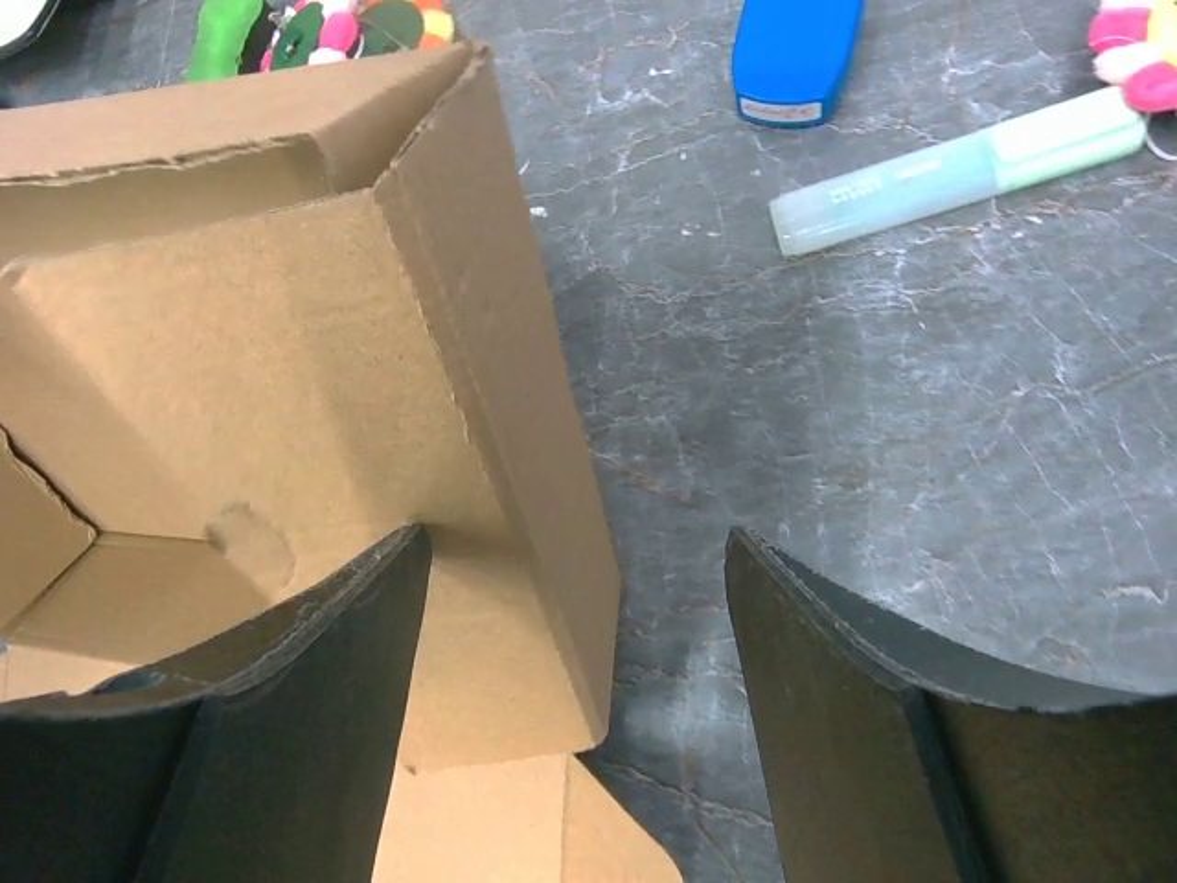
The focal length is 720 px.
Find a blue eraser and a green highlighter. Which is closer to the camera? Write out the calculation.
Blue eraser: pixel (795, 45), depth: about 25.8 cm
Green highlighter: pixel (1080, 133), depth: about 22.8 cm
Compare the depths: 22.8 < 25.8
Closer: green highlighter
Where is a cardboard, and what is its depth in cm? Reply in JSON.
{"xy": [280, 341], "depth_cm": 13.0}
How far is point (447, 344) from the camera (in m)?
0.126
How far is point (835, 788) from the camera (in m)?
0.087
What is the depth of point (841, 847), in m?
0.085
